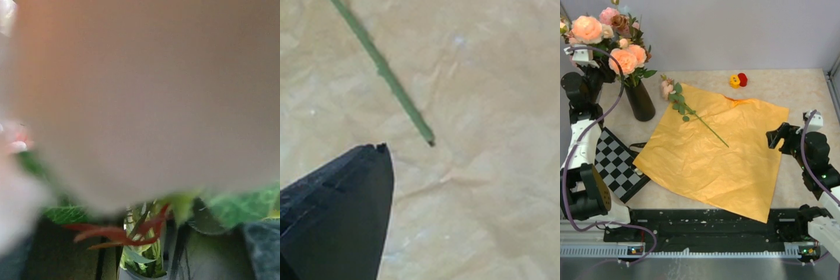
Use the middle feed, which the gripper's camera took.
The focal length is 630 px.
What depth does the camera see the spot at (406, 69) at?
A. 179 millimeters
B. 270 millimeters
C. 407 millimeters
C.

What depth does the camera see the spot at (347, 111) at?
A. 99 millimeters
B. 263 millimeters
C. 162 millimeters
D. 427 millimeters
D.

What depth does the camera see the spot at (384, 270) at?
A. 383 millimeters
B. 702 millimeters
A.

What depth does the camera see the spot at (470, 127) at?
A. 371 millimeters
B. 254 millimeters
A.

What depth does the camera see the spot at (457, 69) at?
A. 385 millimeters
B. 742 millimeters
A.

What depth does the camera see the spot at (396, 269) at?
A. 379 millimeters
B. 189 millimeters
A.

